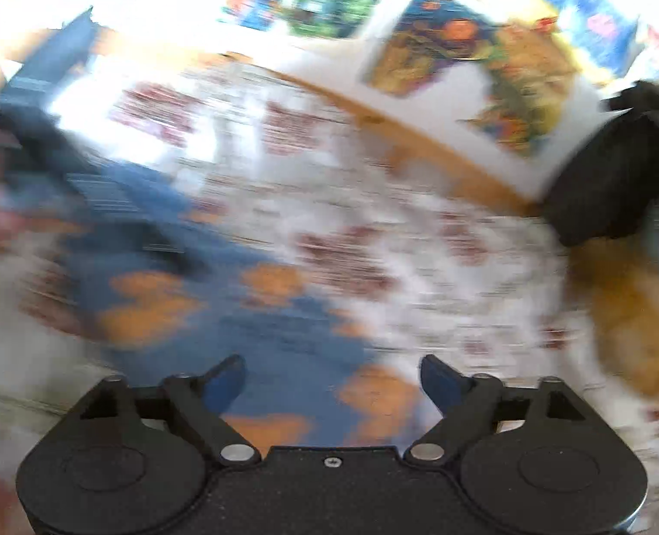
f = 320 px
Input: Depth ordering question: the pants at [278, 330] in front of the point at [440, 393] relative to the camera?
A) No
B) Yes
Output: A)
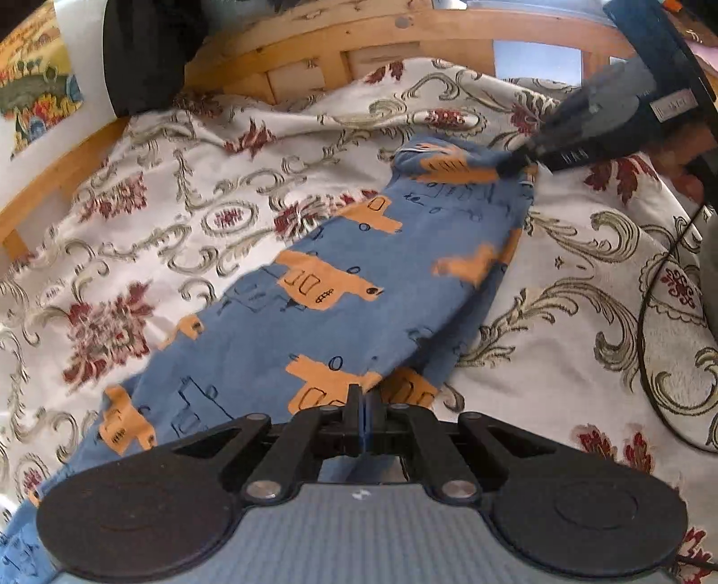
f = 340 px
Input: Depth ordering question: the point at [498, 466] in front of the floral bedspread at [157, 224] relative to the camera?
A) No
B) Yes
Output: B)
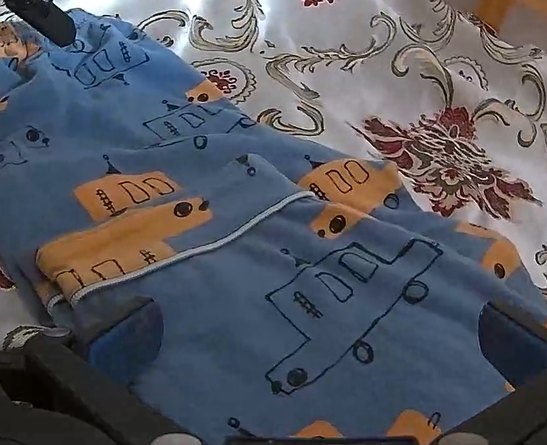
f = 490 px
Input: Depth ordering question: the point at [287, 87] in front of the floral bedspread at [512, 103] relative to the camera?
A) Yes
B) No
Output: A)
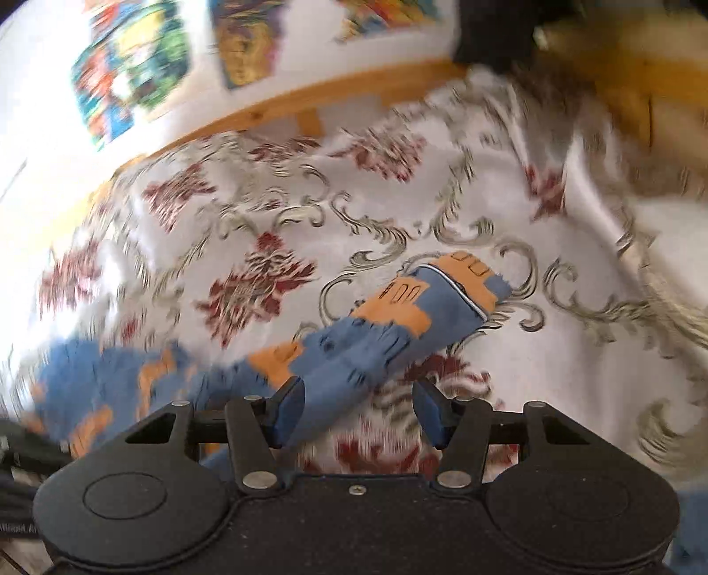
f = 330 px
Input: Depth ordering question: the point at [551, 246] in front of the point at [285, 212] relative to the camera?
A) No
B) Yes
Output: B)
